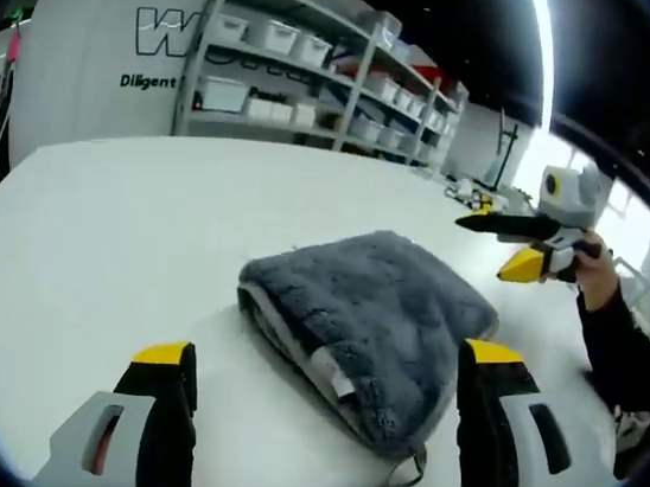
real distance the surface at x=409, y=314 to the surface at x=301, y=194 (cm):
33.0
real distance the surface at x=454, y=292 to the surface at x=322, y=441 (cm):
16.7
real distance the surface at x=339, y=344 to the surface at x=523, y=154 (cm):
603.1
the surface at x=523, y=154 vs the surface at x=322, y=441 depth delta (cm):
379.5
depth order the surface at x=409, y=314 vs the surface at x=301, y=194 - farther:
surface at x=301, y=194
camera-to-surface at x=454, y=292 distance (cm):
20.6
